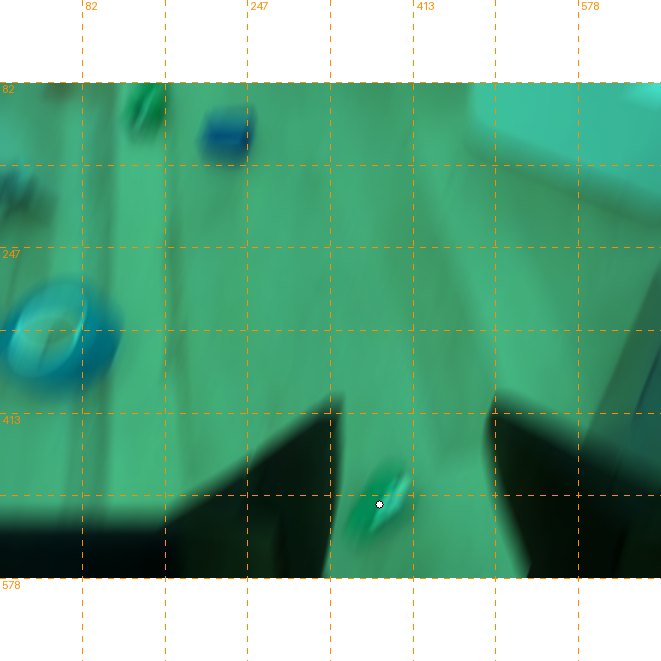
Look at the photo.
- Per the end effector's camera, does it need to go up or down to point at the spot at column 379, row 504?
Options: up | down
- down
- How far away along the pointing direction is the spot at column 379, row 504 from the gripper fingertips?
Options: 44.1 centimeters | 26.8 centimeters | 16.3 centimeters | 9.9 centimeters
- 9.9 centimeters
